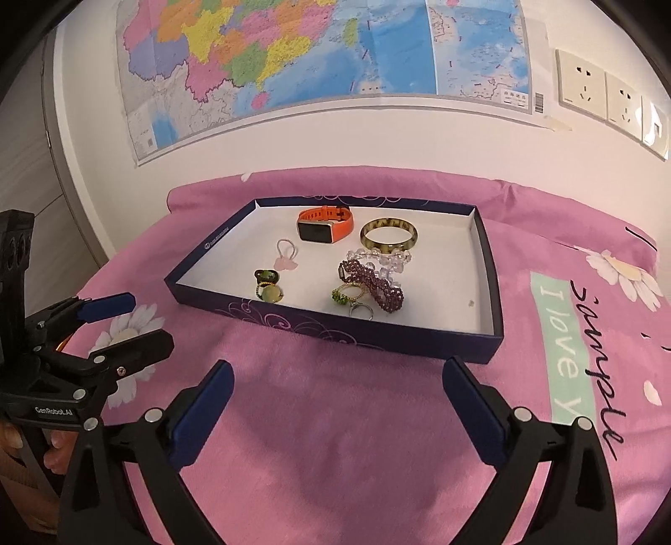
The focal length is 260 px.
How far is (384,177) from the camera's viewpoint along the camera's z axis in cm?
34.1

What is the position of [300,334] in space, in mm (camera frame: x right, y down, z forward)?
(-27, 34, 193)

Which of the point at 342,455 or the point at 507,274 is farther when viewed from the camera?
the point at 507,274

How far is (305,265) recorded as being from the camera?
0.26 m

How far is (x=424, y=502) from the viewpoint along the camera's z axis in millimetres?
95

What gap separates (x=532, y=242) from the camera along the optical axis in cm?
23.5

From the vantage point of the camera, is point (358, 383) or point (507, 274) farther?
point (507, 274)

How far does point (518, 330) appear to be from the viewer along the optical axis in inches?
6.43

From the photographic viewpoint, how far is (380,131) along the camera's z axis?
1.028ft

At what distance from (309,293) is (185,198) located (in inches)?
18.70

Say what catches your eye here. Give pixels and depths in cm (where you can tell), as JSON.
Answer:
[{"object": "shallow dark blue box", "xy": [377, 342], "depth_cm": 16.7}, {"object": "clear bead bracelet", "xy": [386, 258]}, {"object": "pink charm", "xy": [287, 255], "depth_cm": 27.3}, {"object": "purple bead bracelet", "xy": [371, 285]}, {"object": "mottled bangle", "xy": [387, 236]}, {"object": "orange smartwatch", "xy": [325, 224], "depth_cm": 26.4}]

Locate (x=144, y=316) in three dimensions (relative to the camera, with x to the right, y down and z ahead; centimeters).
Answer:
(-22.1, 3.0, 23.4)

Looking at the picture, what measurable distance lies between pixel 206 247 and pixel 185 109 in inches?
15.04

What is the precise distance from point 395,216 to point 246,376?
23.3cm

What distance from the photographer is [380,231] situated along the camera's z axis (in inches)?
11.21

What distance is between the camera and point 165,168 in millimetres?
501

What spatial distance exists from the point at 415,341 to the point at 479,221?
0.17 m

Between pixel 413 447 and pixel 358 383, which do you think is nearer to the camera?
pixel 413 447
